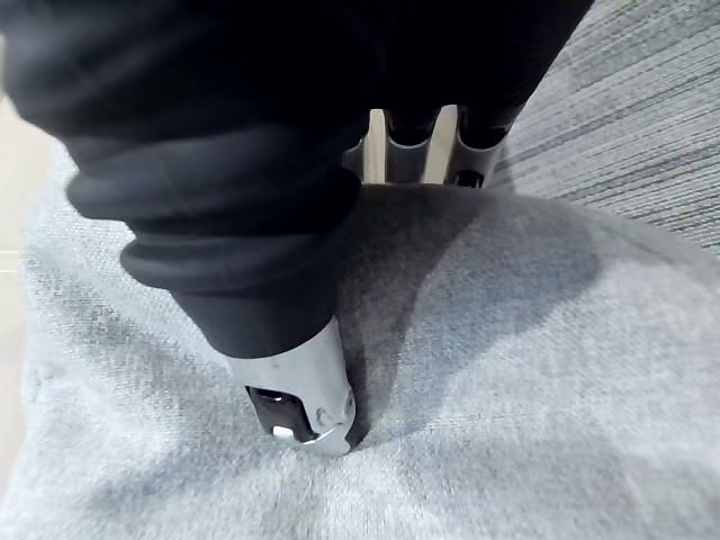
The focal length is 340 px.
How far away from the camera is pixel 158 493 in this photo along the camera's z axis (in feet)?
0.279

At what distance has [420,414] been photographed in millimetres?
81

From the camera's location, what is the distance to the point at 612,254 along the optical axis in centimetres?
7.3

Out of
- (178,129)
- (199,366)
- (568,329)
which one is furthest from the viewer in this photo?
(199,366)

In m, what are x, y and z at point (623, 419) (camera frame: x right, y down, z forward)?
(0.050, 0.025, 0.062)

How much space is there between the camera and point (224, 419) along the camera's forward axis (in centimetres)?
9.0

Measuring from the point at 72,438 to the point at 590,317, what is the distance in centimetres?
13.1

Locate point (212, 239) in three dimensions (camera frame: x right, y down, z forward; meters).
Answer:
(-0.018, -0.006, 0.044)

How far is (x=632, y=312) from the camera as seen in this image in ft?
0.222

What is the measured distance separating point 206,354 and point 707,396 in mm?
107

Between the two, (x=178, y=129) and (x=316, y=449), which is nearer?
(x=178, y=129)

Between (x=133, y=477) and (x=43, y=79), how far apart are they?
0.298 feet

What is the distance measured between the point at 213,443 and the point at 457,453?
0.201 ft

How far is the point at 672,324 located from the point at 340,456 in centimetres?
7.7

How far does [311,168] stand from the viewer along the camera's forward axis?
43 millimetres

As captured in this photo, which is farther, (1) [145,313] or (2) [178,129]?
(1) [145,313]

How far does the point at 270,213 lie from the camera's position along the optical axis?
0.044 metres

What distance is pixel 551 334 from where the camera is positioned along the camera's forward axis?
7.1cm

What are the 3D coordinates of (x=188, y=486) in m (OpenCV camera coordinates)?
(-0.041, 0.052, 0.086)

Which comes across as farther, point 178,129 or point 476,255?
point 476,255

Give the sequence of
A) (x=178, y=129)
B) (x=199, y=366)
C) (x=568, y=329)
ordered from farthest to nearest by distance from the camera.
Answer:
(x=199, y=366) → (x=568, y=329) → (x=178, y=129)

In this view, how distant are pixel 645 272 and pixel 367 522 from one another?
83 millimetres

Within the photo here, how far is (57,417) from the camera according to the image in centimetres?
9.4
